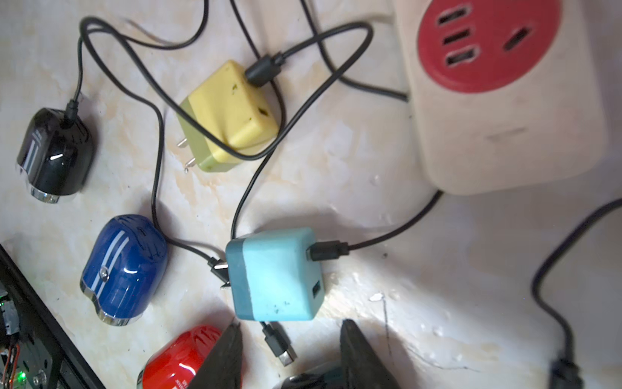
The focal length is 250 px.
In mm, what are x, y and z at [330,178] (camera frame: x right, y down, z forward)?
(10, -8, 139)

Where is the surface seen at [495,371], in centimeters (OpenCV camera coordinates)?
(8.1, 7.3, 12.0)

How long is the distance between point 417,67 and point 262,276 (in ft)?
0.357

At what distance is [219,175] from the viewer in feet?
0.542

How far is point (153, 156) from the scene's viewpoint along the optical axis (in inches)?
7.29

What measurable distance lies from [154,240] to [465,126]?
0.636 ft

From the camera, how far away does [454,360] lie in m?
0.126

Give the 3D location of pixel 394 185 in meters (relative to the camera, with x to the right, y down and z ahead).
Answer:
(0.040, -0.004, 0.128)

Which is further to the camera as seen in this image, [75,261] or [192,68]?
[75,261]

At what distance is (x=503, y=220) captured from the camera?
0.377 ft

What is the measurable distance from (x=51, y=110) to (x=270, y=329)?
237mm

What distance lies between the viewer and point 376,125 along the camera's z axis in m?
0.129

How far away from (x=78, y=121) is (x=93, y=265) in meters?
0.118

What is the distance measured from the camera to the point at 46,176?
18.9cm

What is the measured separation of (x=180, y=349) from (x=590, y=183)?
0.217 m

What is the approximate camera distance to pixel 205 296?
0.178m

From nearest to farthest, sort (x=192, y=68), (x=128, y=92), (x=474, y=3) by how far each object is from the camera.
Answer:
(x=474, y=3) < (x=192, y=68) < (x=128, y=92)

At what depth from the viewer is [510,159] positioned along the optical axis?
90mm

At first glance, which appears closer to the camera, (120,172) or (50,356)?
(120,172)

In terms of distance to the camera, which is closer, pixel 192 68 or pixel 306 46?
pixel 306 46

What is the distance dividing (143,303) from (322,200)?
0.150m

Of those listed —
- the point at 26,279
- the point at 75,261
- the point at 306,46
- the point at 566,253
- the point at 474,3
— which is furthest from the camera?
the point at 26,279

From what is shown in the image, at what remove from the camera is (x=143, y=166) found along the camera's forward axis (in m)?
0.190
